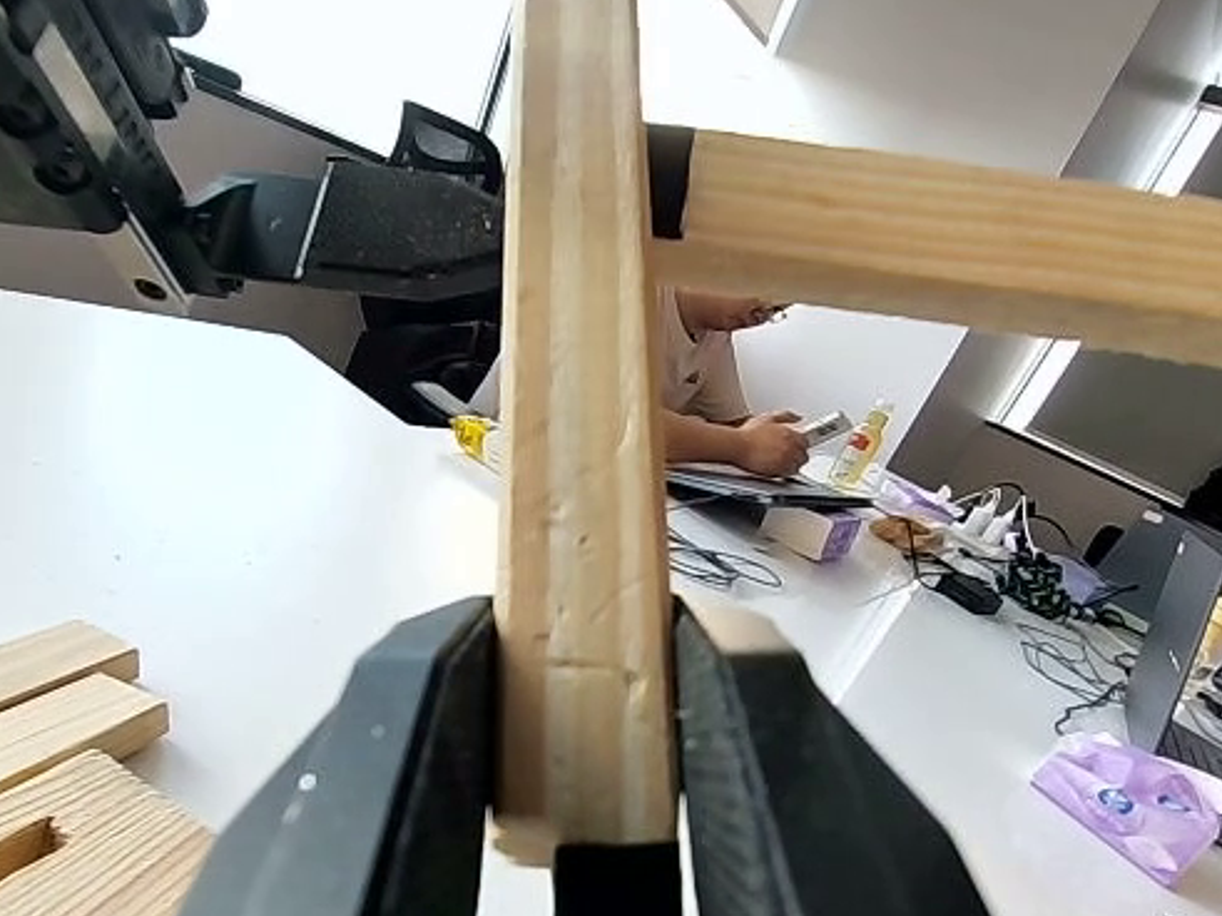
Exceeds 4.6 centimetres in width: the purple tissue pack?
Yes.
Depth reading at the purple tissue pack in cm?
59.2
